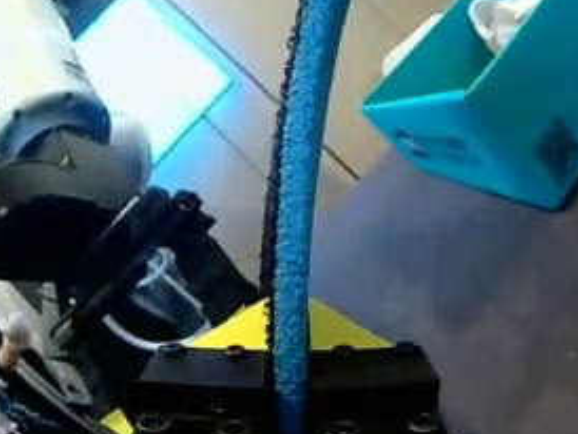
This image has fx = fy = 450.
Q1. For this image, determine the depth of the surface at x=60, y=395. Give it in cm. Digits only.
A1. 216.1

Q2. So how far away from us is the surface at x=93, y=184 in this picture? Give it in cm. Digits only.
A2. 22.2

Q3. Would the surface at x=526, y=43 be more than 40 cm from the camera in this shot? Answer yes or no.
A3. No.

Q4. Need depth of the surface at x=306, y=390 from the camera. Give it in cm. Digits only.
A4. 8.3

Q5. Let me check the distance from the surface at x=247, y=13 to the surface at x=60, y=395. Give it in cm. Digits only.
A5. 229.0

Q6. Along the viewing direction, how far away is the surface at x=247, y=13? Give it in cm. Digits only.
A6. 187.1

